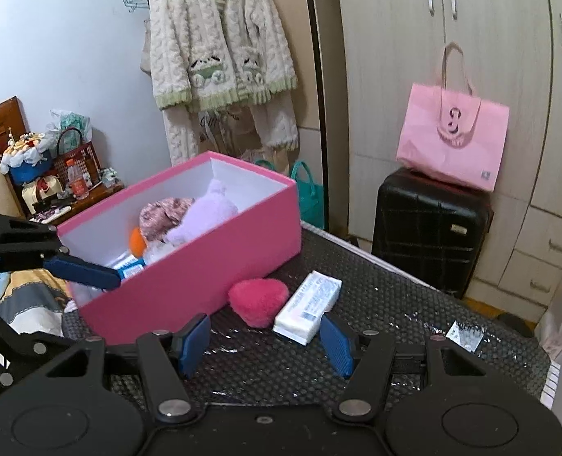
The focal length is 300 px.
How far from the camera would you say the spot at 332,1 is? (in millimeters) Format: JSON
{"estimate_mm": 861}
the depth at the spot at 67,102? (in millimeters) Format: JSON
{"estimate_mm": 1092}
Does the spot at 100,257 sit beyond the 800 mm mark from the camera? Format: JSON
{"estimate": false}
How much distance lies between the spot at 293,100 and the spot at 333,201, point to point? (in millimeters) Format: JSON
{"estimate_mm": 484}
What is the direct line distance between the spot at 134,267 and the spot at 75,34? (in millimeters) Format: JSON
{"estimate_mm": 1349}
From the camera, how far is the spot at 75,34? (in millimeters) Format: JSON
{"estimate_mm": 963}
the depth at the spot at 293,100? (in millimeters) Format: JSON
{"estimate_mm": 1272}
